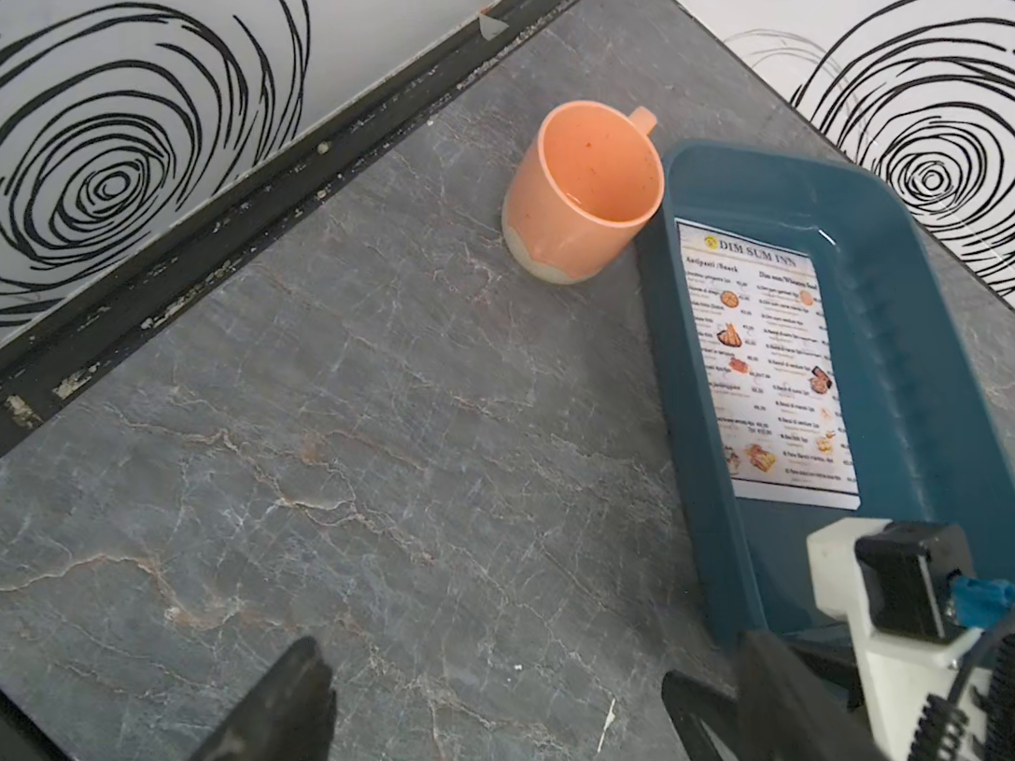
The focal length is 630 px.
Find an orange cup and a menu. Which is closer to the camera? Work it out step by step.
Orange cup: at (608, 195), depth ≈ 45.6 cm
Menu: at (752, 284), depth ≈ 52.3 cm
Compare the depths: 45.6 < 52.3
Closer: orange cup
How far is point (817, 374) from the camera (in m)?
0.507
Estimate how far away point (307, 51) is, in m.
0.428
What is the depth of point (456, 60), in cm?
55.4
